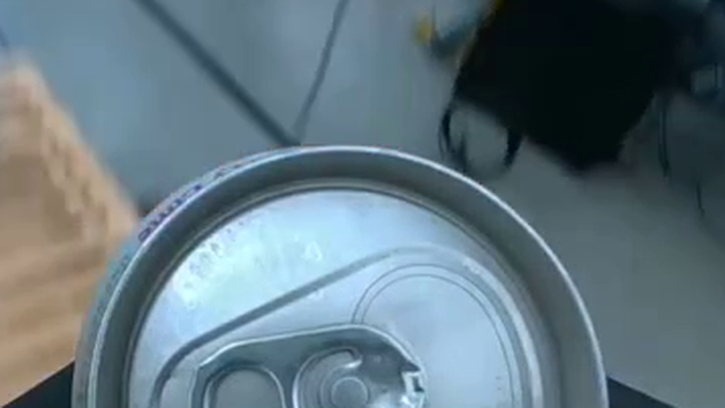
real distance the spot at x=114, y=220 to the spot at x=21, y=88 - 15.5 cm.
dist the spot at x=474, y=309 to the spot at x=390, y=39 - 284.8 cm.
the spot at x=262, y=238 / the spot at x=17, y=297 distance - 32.1 cm.
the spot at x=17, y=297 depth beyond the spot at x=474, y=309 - 26.2 cm.
